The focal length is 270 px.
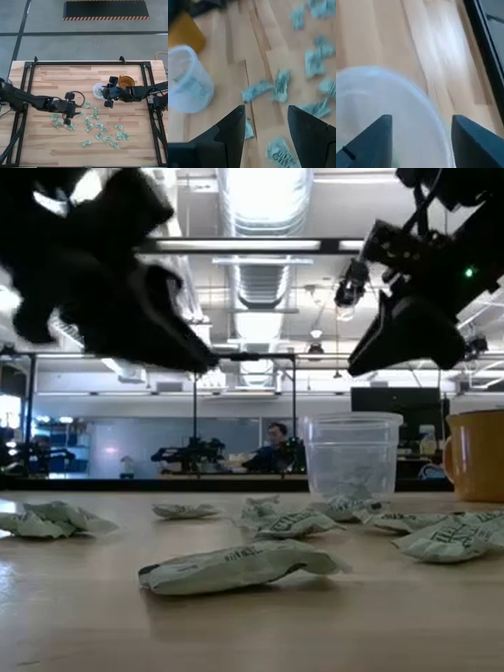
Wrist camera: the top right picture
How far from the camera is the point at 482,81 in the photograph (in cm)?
39.3

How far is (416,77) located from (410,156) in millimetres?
131

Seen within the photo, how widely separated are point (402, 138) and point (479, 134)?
118 mm

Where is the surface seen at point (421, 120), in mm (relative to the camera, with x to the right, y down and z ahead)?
(1, 26, 191)

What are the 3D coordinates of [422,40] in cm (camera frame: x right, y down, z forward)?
(0.3, -5.7, 34.7)

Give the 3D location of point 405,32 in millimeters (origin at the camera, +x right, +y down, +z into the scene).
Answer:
(-18, -65, 334)

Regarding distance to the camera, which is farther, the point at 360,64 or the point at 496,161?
the point at 360,64

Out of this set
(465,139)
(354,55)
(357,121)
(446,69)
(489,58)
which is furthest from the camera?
(489,58)

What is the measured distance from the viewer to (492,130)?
0.362m

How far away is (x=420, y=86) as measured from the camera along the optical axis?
312 millimetres

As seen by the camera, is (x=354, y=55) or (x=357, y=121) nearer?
(x=357, y=121)

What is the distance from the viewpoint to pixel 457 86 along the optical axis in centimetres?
35.2

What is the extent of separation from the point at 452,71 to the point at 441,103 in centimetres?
5.7

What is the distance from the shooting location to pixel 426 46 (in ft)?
1.140

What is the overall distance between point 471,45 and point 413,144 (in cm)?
25.6

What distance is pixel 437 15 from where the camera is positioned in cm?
39.1

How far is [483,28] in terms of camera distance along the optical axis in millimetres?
425

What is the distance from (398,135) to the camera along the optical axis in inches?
7.82

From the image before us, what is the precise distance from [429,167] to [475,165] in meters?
0.108

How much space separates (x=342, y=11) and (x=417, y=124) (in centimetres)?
16.4

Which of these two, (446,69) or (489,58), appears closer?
(446,69)

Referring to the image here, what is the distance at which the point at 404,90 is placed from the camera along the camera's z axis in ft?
0.599

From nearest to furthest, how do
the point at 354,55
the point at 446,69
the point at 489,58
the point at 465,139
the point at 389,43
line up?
the point at 465,139 → the point at 354,55 → the point at 389,43 → the point at 446,69 → the point at 489,58
